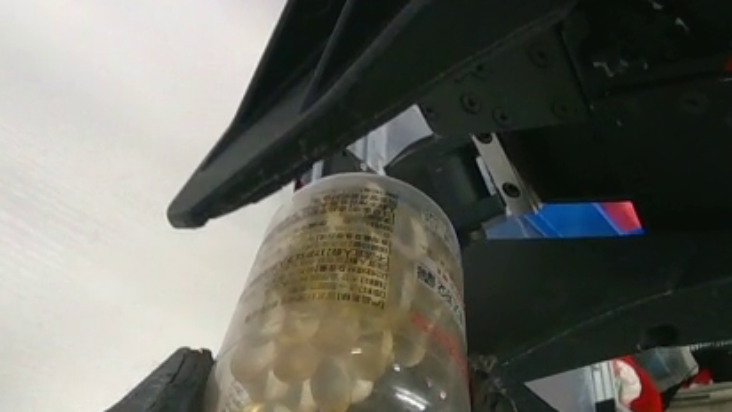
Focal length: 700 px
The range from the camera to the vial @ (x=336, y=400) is 4 inches.
